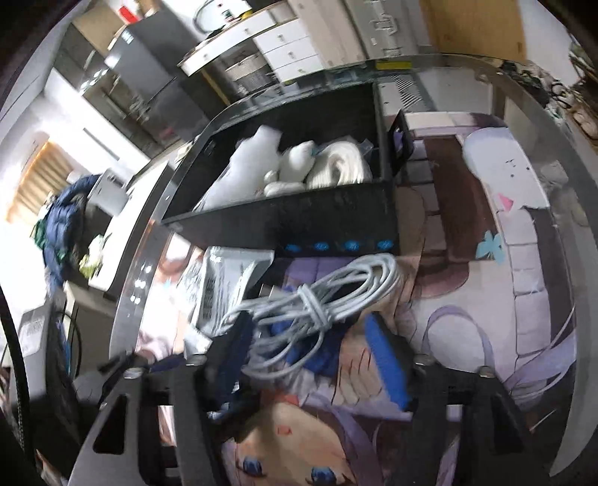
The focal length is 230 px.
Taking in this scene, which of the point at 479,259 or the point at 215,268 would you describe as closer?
the point at 479,259

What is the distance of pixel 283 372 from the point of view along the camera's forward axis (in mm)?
141

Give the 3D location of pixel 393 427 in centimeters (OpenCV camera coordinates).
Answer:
(4.9, 9.9, 10.2)

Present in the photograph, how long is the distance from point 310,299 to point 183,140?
248.6 centimetres

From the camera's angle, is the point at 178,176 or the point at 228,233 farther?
the point at 178,176

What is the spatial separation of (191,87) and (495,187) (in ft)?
7.002

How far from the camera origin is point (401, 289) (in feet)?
0.452

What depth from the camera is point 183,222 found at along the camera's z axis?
0.492ft

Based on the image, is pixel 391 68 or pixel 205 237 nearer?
pixel 205 237

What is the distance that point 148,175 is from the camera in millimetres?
853

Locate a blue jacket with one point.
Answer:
(60, 224)

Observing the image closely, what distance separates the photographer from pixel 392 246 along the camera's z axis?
0.136 m

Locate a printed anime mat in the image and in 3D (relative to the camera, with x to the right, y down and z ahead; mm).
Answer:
(504, 261), at (131, 2, 113)

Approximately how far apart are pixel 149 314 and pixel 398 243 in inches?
11.35

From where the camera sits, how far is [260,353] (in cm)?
14.6

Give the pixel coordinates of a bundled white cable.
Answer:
[318,299]

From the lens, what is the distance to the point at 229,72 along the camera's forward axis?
127.4 cm

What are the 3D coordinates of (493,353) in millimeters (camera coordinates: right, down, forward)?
(109, 57, 95)

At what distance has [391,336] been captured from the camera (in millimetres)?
91

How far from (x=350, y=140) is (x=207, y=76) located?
1.987 metres
